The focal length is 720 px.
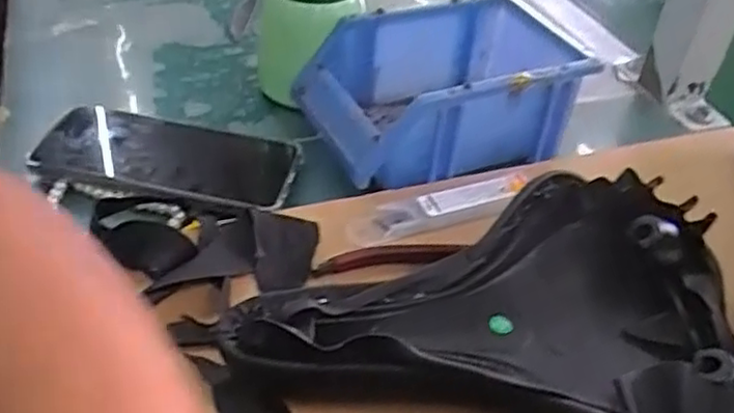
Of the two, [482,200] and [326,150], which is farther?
[326,150]

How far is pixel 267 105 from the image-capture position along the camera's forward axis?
55.6cm

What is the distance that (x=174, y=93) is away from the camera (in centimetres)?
56.0

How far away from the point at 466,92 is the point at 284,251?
5.91 inches

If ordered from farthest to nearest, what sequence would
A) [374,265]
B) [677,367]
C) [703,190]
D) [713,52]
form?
[713,52] → [703,190] → [374,265] → [677,367]

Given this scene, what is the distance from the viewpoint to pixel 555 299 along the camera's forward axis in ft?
1.153

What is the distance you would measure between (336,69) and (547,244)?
234mm

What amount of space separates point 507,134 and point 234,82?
22.8 centimetres

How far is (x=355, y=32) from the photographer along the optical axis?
0.518m

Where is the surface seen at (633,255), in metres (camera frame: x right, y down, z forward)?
(0.131, 0.024, 0.357)

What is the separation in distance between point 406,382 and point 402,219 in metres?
0.137

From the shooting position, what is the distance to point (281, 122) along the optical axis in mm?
549

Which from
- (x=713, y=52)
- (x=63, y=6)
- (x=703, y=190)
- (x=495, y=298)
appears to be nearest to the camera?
(x=495, y=298)

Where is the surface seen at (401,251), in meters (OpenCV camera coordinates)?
(0.020, 0.026, 0.410)

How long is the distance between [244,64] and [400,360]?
0.377 meters

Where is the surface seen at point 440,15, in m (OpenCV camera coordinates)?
(0.055, -0.144, 0.545)

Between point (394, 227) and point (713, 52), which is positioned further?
point (713, 52)

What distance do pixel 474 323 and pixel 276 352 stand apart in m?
0.093

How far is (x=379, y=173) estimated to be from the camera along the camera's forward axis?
44.6 cm

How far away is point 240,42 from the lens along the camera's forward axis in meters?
0.637

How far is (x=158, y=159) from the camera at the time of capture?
1.498ft

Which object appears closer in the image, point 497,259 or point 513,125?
point 497,259

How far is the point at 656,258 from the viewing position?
35.3 centimetres
